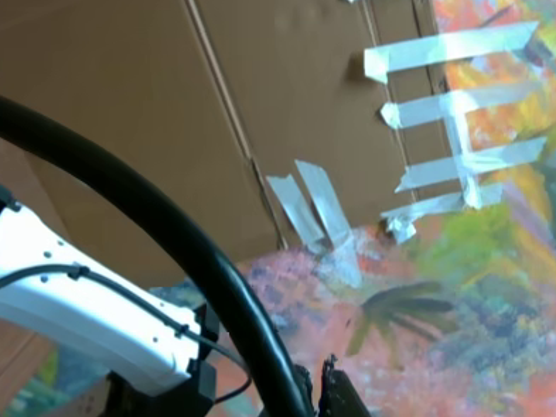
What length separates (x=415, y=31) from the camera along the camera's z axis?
33.79 inches

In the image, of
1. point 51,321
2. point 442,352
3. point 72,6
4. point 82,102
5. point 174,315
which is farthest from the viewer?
point 442,352

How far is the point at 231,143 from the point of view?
95.5 centimetres

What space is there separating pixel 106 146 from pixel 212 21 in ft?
1.084

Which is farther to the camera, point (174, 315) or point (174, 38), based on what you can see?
point (174, 38)

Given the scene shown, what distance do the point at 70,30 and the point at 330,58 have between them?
19.23 inches

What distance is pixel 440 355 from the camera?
111.5 cm

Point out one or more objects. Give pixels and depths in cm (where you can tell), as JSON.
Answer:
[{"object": "black cable", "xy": [152, 211]}, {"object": "painted backdrop", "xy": [546, 255], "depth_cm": 100.2}]

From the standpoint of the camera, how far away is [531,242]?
99.3cm

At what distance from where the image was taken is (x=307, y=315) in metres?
1.093

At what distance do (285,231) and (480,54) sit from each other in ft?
1.749

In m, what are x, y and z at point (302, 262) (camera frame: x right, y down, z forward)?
(0.057, 0.123, 1.046)

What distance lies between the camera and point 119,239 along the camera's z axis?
1.041 m

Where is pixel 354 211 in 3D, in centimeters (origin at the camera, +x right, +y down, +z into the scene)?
(16.8, 0.6, 99.2)

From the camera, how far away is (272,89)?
2.998ft

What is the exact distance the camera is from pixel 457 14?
843 mm

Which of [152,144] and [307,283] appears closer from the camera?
[152,144]

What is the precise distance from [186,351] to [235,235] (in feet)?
2.109
